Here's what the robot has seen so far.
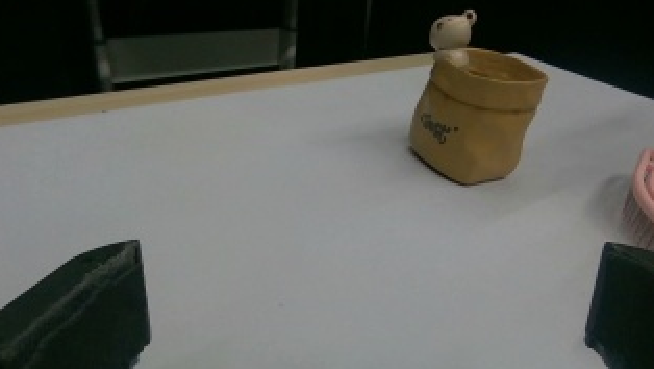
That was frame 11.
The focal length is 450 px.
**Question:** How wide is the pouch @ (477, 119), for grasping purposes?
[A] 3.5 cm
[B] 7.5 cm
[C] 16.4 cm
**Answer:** [B]

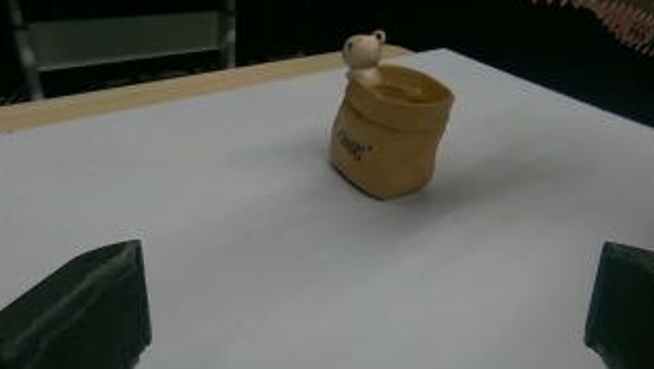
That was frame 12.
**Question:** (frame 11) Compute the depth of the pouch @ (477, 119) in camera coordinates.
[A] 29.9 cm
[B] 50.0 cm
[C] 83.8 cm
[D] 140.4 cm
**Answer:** [A]

